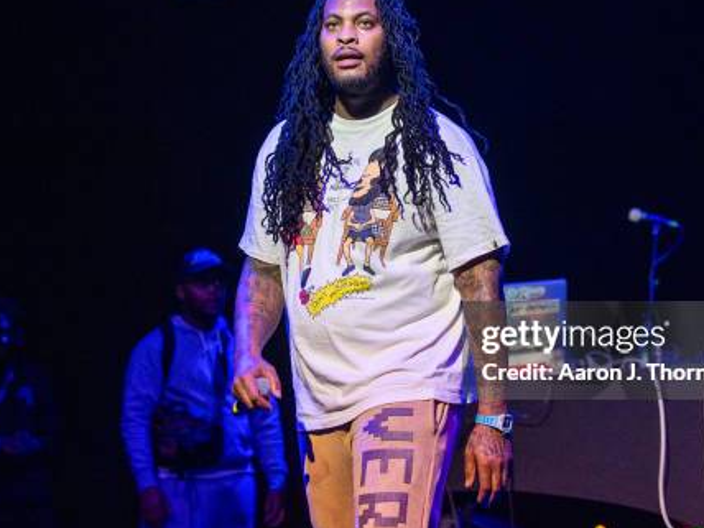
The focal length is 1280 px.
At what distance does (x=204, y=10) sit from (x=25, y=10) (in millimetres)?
1395

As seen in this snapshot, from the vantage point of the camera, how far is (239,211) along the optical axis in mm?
9031

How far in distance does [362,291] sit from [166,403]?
3702 millimetres

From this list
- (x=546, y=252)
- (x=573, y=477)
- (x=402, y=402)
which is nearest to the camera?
(x=402, y=402)

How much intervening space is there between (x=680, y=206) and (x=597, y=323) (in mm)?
1326

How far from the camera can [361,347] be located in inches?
134

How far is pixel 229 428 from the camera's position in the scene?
22.4 feet

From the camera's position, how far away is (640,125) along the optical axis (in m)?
8.42

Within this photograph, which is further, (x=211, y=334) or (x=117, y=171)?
(x=117, y=171)

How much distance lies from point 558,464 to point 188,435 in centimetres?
210

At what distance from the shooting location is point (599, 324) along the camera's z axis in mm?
7284

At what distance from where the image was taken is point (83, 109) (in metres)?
9.28

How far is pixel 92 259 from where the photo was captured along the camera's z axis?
9422mm

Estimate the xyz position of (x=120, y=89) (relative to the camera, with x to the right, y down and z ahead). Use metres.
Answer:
(-1.67, -1.26, 9.22)

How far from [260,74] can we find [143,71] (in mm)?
885

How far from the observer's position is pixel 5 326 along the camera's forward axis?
7474 mm

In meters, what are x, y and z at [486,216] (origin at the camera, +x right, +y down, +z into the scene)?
(0.36, -0.13, 3.47)

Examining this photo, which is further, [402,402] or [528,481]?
[528,481]

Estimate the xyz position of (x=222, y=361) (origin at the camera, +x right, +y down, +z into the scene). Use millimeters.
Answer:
(-708, 532, 7028)

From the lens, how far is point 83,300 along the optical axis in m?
9.49

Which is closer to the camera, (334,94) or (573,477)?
(334,94)

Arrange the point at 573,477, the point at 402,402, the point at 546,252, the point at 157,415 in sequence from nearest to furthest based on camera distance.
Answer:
the point at 402,402 → the point at 573,477 → the point at 157,415 → the point at 546,252

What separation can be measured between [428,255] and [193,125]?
586 centimetres
